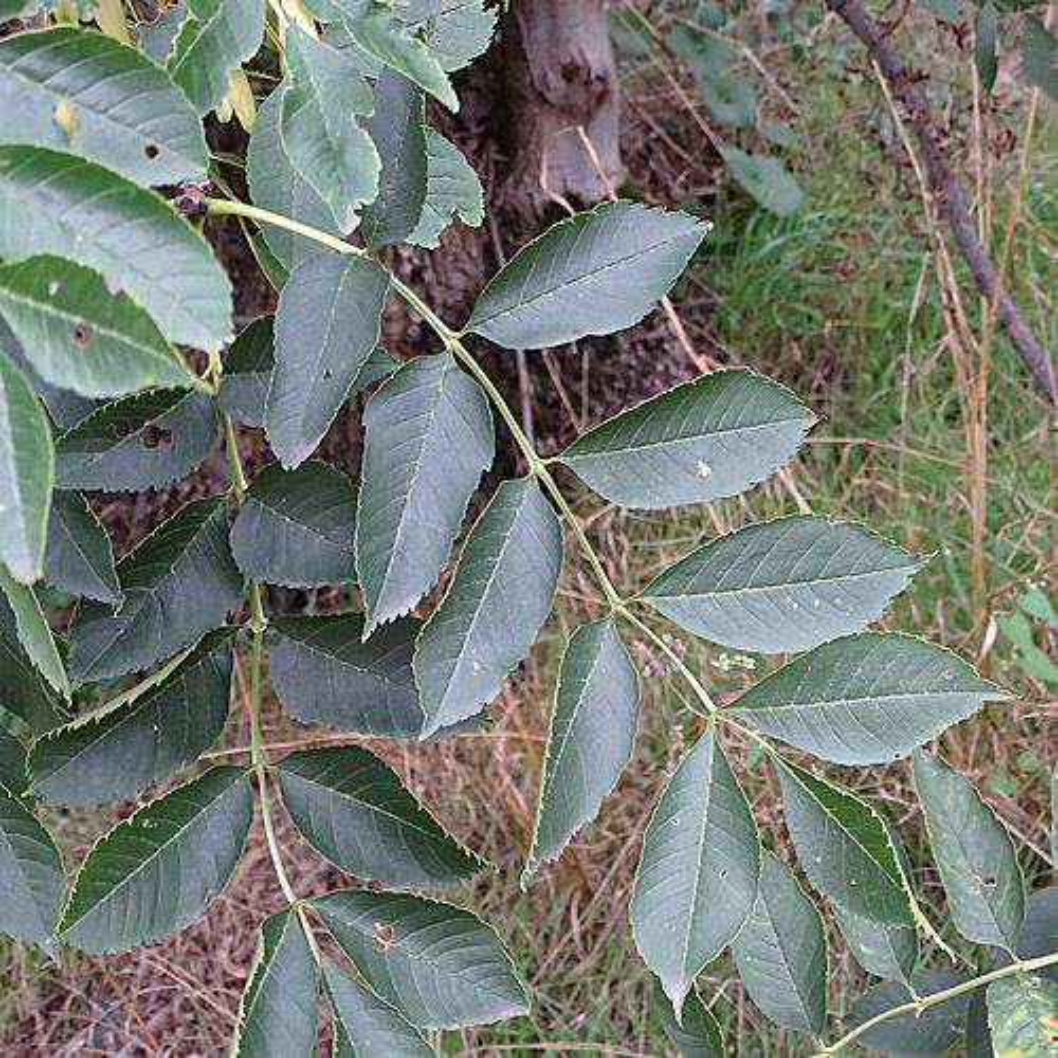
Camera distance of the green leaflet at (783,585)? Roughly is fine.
0.46 m
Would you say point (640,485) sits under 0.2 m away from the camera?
no
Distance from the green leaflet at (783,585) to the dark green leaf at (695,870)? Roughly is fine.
0.08 m
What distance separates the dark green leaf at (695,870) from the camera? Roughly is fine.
0.44 m
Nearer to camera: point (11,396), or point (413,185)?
point (11,396)
